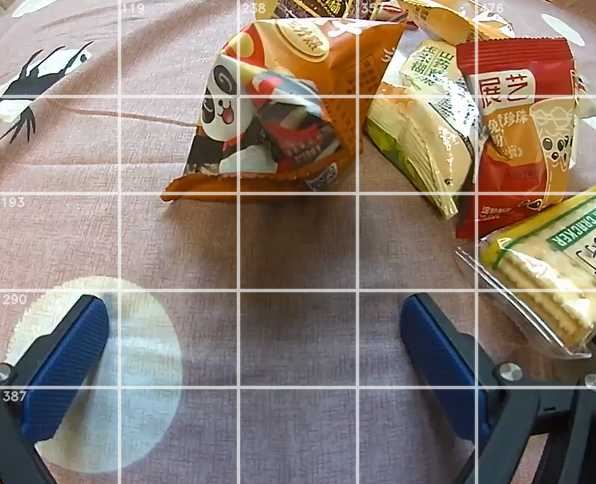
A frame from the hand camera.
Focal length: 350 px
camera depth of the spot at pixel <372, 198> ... 132mm.
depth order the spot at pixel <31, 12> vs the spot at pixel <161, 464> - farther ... The spot at pixel <31, 12>.
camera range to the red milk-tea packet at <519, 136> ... 107mm.
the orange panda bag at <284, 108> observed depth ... 82mm.
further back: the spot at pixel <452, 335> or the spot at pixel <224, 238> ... The spot at pixel <224, 238>.
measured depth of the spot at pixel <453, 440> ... 90mm.
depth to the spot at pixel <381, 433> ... 91mm.
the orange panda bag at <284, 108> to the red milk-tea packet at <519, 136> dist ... 92mm.
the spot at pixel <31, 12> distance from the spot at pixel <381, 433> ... 390mm.
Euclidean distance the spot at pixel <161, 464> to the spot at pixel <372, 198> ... 118mm.
